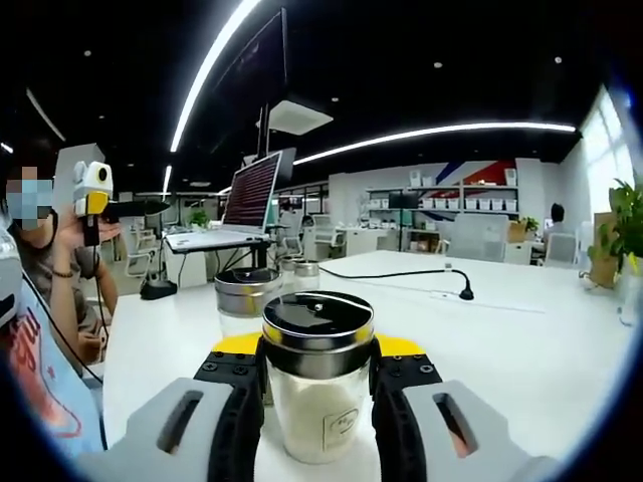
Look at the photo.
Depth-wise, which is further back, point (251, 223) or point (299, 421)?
point (251, 223)
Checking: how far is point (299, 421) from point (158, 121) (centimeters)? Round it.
411 centimetres
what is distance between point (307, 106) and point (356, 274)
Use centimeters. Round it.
280 centimetres
